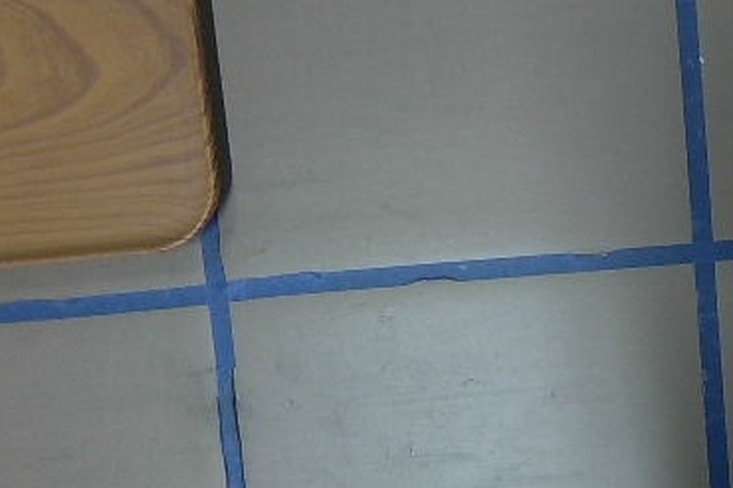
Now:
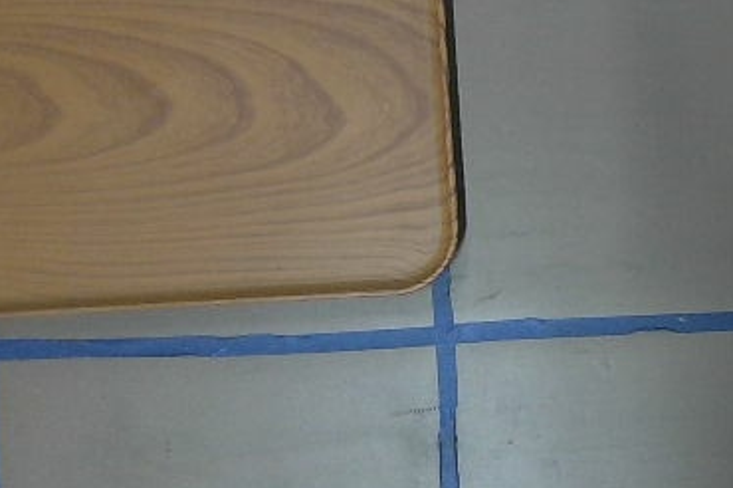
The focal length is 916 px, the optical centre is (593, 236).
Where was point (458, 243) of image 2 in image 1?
[222, 195]
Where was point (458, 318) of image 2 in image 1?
[231, 275]
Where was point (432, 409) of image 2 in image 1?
[210, 371]
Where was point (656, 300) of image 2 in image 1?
[435, 248]
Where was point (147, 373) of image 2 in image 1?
out of view
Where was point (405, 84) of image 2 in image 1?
[158, 30]
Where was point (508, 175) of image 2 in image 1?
[272, 122]
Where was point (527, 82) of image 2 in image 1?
[287, 22]
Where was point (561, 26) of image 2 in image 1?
out of view
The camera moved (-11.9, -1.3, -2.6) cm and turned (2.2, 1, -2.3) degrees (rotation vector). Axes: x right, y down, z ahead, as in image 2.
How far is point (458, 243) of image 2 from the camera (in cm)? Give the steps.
In image 1: (222, 195)
Lens distortion: small
Corrected for the turn = (222, 195) rotated by (-2.2, -1, 2.3) degrees = (205, 215)
Disparity in x = 205 - 458 = -253 px
Pixels from centre = 205 - 593 = -388 px
Depth = (focal length × move right - pixels from centre × move ahead) / disparity = (916 × (-11.9) - (-388) × (-2.6)) / (-253) = (-10900.4 - 1008.8) / (-253) = -11909.2 / (-253) = 47.1 cm
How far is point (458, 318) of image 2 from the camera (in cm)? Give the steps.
In image 1: (231, 275)
Lens distortion: small
Corrected for the turn = (231, 275) rotated by (-2.2, -1, 2.3) degrees = (210, 296)
Disparity in x = 210 - 458 = -248 px
Pixels from centre = 210 - 593 = -383 px
Depth = (focal length × move right - pixels from centre × move ahead) / disparity = (916 × (-11.9) - (-383) × (-2.6)) / (-248) = (-10900.4 - 995.8) / (-248) = -11896.2 / (-248) = 48.0 cm
